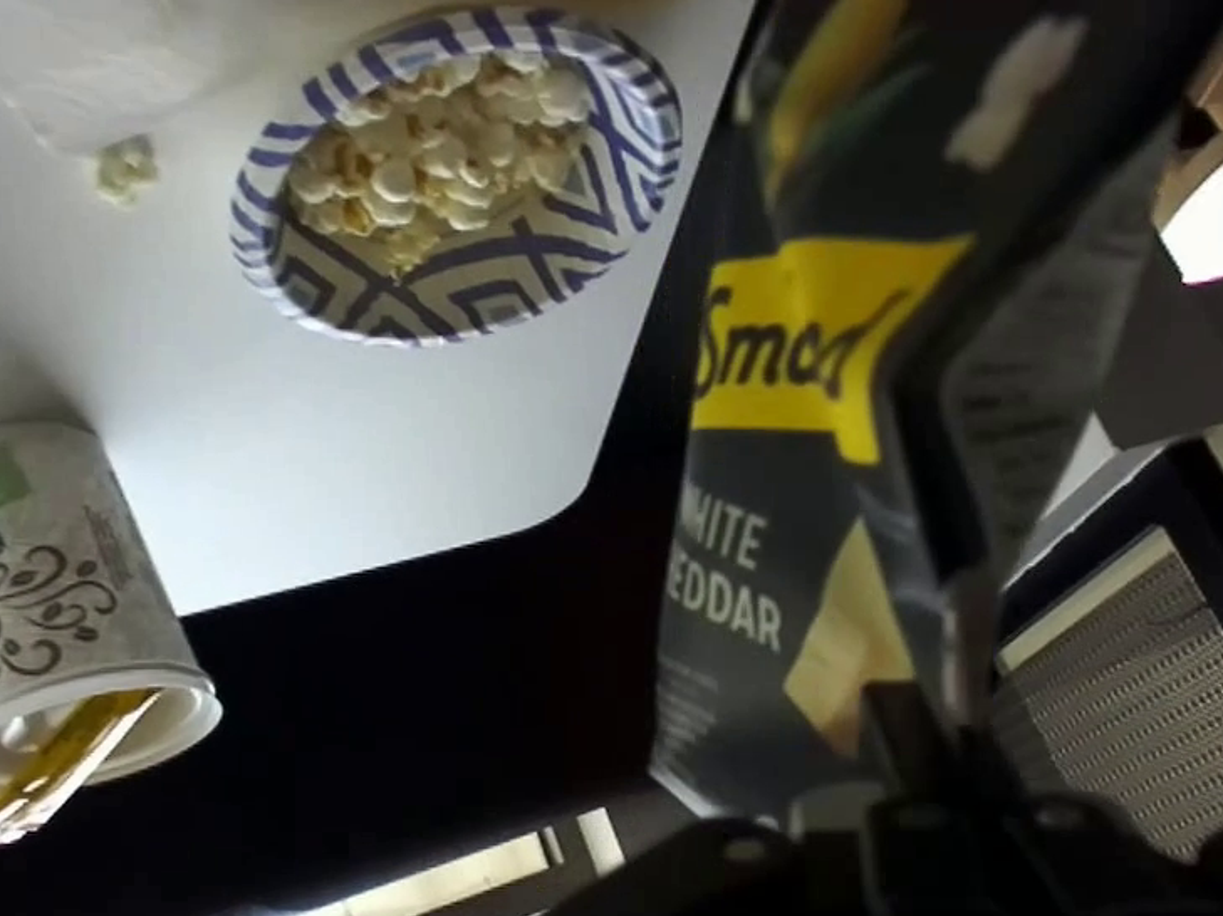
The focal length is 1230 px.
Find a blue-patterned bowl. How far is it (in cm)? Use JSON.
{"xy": [504, 270], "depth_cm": 46.1}
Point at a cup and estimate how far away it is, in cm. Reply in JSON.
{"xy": [71, 634], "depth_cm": 43.3}
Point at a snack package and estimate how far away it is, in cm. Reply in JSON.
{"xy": [950, 123], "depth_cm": 13.8}
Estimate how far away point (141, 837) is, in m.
1.036
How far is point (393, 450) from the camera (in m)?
0.590
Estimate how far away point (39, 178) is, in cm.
36.6
